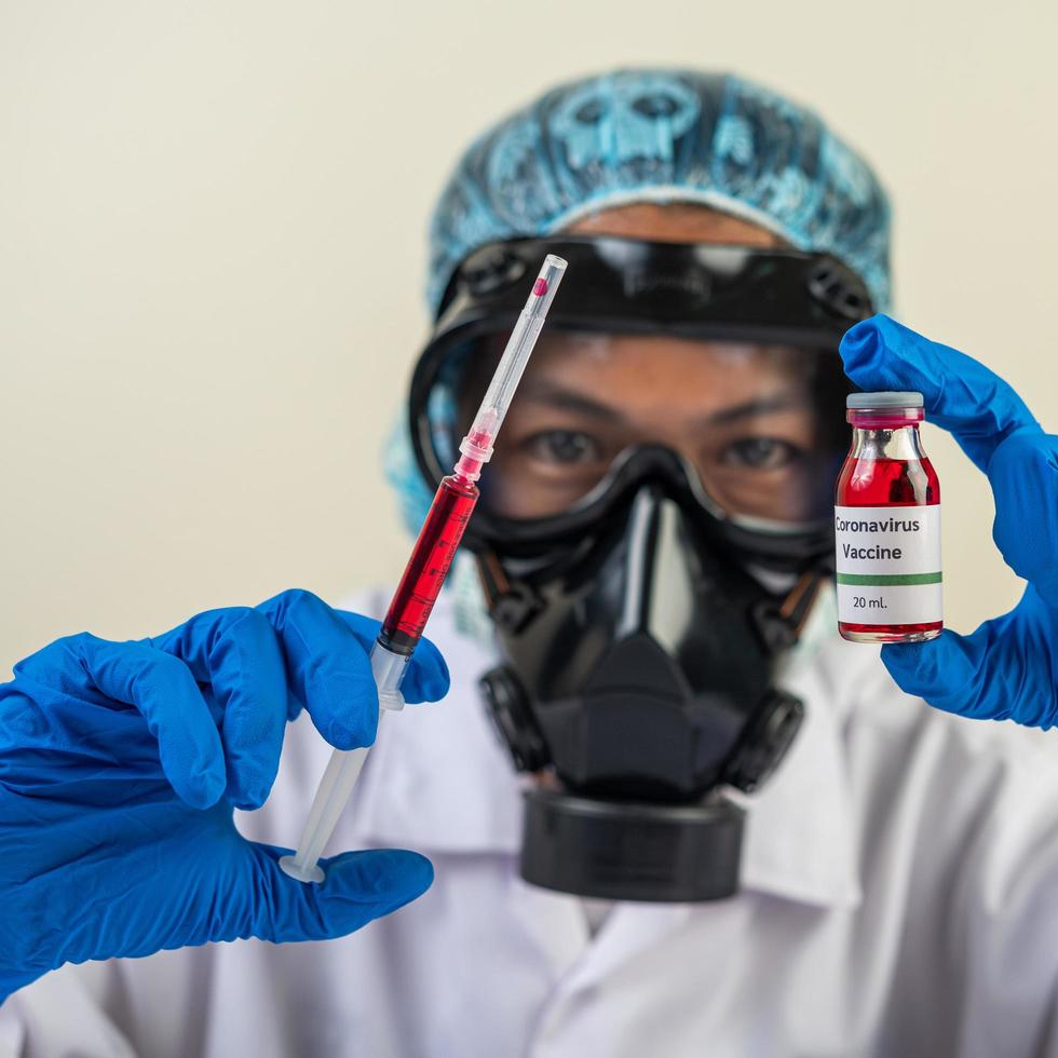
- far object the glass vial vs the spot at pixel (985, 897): The spot at pixel (985, 897).
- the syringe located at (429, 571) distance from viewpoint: 42.1 cm.
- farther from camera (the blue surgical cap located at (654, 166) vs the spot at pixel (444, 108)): The spot at pixel (444, 108).
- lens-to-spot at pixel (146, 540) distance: 66.5 cm.
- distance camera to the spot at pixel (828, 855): 62.9 cm.
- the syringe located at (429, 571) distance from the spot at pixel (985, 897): 29.2 cm.
